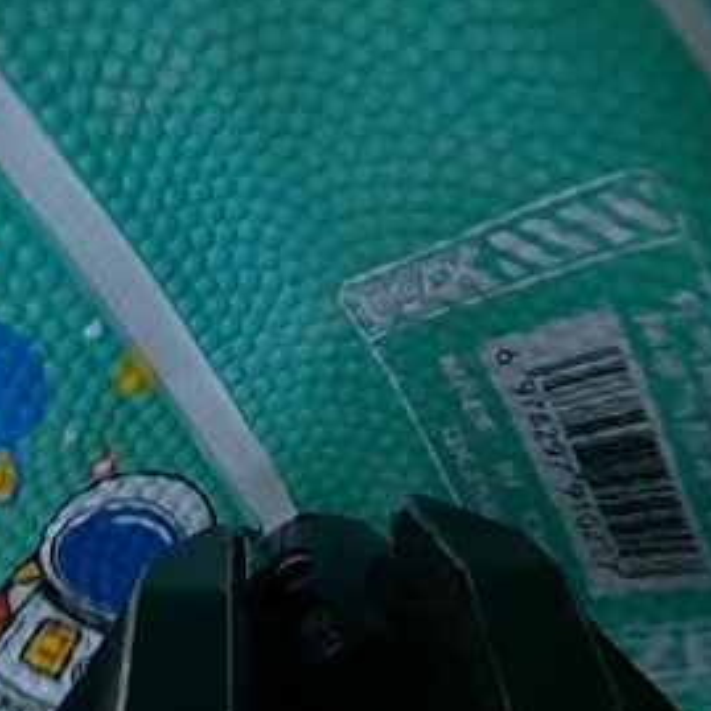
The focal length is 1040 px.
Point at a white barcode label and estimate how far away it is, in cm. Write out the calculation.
Position in the image: (566, 376)
Endpoints: (548, 485), (664, 434)
Size in the image = sqrt((664 - 548)**2 + (485 - 434)**2) = 127 px
True size ~ 1.1 cm
Distance = focal length * true size / size in the image = 1040 * 1.1 / 127 = 9.0 cm
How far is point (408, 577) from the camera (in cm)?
9.0
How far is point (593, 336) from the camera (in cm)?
8.4
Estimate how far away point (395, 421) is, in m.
0.10
